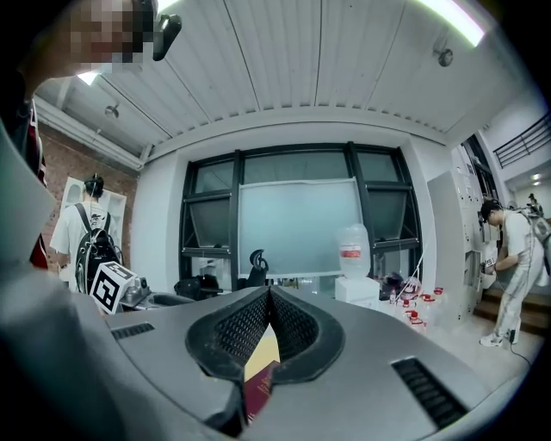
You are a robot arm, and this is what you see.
Input: How far back from the lens is the spot at pixel <234, 193>?
Output: about 1.70 m
Input: How far away from the viewer does the spot at pixel <176, 162> sit?
Output: about 1.65 m
Input: I'd like the distance from the camera to the spot at pixel <260, 245>.
Output: about 1.64 m
Input: i need the depth for the spot at pixel <345, 193>
Output: about 1.58 m
Input: From the spot at pixel <345, 193>, how far is the spot at pixel <234, 193>?
Output: about 1.48 m
Input: Can you tell if the spot at pixel <193, 140> is more than 0.7 m away from the camera?
Output: yes
